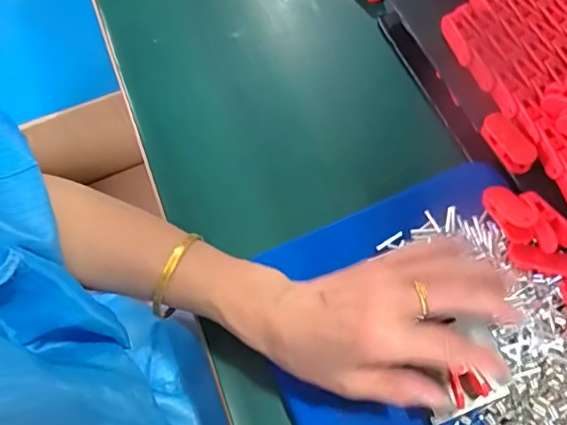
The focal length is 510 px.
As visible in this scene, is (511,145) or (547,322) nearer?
(547,322)

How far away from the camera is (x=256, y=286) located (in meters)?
0.31

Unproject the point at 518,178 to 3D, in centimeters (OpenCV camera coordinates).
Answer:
(18.2, -2.6, 38.0)

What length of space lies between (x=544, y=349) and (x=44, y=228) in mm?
315

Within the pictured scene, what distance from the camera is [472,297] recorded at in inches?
10.24

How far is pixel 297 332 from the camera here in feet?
0.92

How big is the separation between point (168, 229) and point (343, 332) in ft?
0.47

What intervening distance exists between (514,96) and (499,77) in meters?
0.02

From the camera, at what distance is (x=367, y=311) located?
0.877 feet

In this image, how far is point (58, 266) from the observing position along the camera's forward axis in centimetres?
29.9

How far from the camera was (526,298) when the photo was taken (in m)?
0.33

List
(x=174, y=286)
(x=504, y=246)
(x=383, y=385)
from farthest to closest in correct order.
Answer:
(x=504, y=246) → (x=174, y=286) → (x=383, y=385)

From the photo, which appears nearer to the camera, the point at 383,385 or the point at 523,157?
the point at 383,385

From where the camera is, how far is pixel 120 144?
113.4cm

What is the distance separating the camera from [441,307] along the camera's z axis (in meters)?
0.26

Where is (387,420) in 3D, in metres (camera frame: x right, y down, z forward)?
(0.067, 0.134, 0.328)

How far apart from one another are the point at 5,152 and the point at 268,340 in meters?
0.20

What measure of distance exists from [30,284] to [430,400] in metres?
0.22

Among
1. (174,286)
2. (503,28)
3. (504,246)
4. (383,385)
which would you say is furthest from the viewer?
(503,28)

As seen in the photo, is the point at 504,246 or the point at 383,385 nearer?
the point at 383,385

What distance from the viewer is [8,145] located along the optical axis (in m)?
0.33

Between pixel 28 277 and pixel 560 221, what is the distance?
1.091 ft

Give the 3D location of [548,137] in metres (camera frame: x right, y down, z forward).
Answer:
(0.198, -0.056, 0.364)
